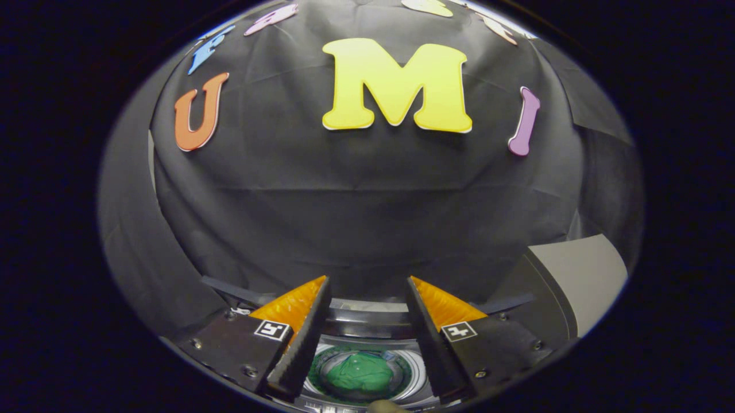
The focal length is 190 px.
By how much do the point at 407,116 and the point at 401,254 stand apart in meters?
0.466

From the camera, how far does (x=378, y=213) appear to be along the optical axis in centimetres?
50.8

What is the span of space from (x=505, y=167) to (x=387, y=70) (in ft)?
1.480

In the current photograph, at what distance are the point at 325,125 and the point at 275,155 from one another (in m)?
0.161

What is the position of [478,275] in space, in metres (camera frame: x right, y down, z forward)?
(0.454, 0.334, 0.652)

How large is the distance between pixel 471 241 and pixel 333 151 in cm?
53.9

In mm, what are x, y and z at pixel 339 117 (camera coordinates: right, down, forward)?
(-77, -240, 376)

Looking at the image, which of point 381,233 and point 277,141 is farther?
point 381,233

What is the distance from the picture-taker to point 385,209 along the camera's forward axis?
1.646 ft

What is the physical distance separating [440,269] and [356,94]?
27.23 inches

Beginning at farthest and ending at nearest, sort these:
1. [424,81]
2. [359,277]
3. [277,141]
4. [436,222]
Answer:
[359,277] > [436,222] > [277,141] > [424,81]

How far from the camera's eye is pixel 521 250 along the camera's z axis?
23.60 inches

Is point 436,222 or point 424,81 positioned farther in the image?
point 436,222

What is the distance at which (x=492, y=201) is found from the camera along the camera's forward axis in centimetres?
49.4

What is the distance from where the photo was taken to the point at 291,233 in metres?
0.544

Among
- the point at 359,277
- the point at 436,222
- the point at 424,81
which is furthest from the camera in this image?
the point at 359,277

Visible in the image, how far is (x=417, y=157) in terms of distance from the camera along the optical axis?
431mm

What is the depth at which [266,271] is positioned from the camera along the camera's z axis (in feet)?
2.113

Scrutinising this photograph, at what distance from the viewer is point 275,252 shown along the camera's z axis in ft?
1.933

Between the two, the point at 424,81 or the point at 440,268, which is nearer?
the point at 424,81

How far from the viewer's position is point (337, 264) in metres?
0.606

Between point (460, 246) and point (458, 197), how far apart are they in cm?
21.4

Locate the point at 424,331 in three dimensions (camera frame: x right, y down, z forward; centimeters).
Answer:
(2.9, 7.9, 7.7)
